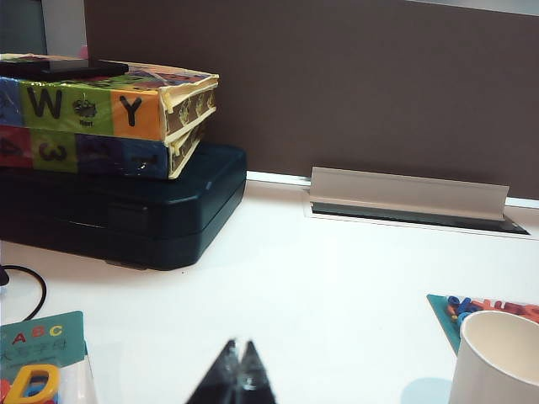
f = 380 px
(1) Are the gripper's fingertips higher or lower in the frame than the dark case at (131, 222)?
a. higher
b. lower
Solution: b
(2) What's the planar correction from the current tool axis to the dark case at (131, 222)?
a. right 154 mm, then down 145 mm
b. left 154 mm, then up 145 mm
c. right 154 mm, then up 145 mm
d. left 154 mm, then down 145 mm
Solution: d
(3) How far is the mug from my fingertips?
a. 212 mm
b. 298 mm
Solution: a
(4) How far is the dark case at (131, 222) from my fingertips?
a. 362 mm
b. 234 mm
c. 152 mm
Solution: a
